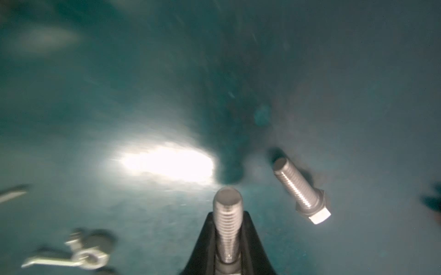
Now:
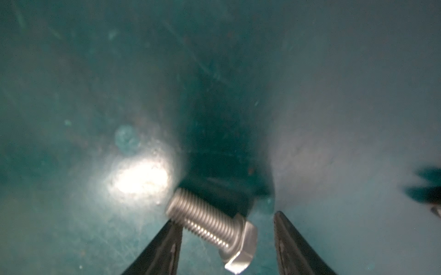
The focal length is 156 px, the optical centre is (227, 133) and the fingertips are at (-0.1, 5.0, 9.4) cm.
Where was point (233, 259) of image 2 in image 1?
[316, 213]
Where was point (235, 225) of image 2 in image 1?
[315, 192]
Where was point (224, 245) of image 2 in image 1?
[308, 203]
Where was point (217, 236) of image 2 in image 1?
[305, 196]
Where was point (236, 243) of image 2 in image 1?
[318, 203]
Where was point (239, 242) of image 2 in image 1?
[320, 202]
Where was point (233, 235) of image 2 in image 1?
[315, 198]
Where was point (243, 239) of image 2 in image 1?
[324, 201]
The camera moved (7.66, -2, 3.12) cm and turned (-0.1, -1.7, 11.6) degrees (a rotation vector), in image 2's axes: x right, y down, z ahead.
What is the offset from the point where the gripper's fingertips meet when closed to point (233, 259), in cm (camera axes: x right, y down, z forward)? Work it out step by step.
In image 1: (316, 213)
Lens distortion: small
Corrected for the turn = (316, 213) rotated by (0.1, 1.7, -11.6) degrees = (337, 194)
Disparity in x = 337 - 233 = 104 px
Pixels from centre = 337 - 227 = 110 px
Depth = (focal length * move right - pixels from centre * move ahead) / disparity = (156 * 7.66 - 110 * 3.12) / 104 = (1194.96 - 343.2) / 104 = 851.76 / 104 = 8.2 cm
Right of the camera ≈ 0.3 cm
Down from the camera ≈ 6.2 cm
Offset = (right, down, depth) - fingertips = (0.3, 6.2, 8.2) - (-0.1, 5.0, 9.4) = (0.4, 1.2, -1.2) cm
Between the fingers? yes
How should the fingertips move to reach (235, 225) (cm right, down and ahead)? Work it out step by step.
In image 1: (315, 192)
Lens distortion: small
Corrected for the turn = (315, 192) rotated by (0.1, 1.7, -11.6) degrees = (331, 173)
Disparity in x = 331 - 235 = 96 px
Pixels from centre = 331 - 227 = 104 px
Depth = (focal length * move right - pixels from centre * move ahead) / disparity = (156 * 7.66 - 104 * 3.12) / 96 = (1194.96 - 324.48) / 96 = 870.48 / 96 = 9.1 cm
Right of the camera ≈ 0.4 cm
Down from the camera ≈ 5.1 cm
Offset = (right, down, depth) - fingertips = (0.4, 5.1, 9.1) - (-0.1, 5.0, 9.4) = (0.5, 0.1, -0.3) cm
Between the fingers? yes
